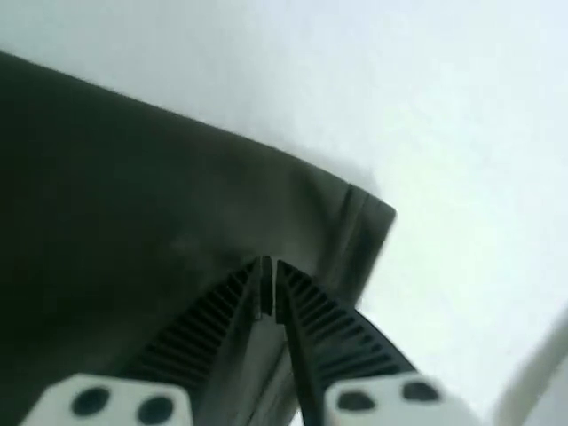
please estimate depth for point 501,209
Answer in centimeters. Maybe 15.1 cm.
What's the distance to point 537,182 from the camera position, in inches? Point 537,182 sits about 5.9 in away.
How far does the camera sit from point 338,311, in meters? About 0.101 m from the camera.
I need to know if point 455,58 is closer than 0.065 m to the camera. no
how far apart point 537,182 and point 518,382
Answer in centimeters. They're about 8.4 cm apart.
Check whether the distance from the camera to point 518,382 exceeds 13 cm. yes
